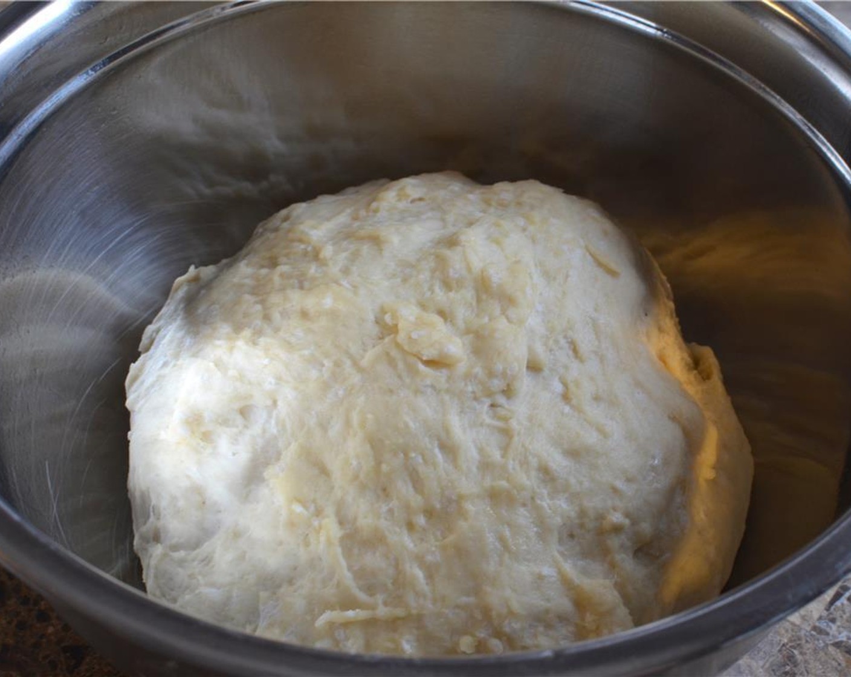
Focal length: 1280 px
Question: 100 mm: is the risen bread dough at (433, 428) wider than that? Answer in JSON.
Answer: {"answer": true}

